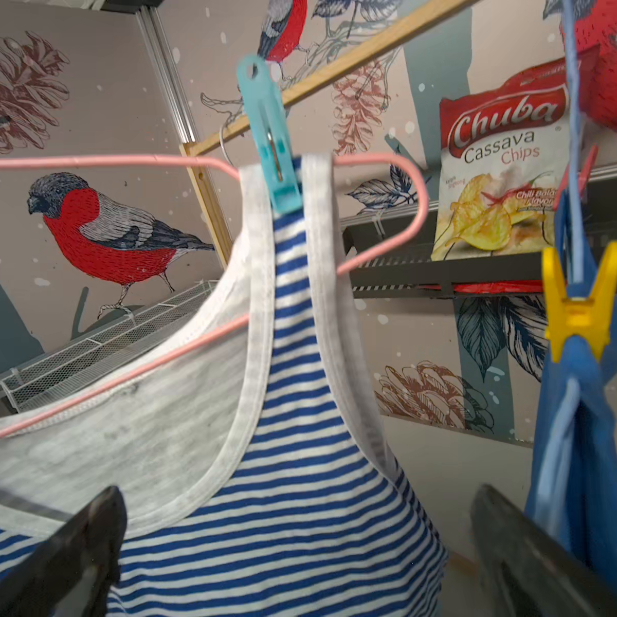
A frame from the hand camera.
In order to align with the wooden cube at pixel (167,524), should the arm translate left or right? can't see any wooden cube
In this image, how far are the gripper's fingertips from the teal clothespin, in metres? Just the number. 0.133
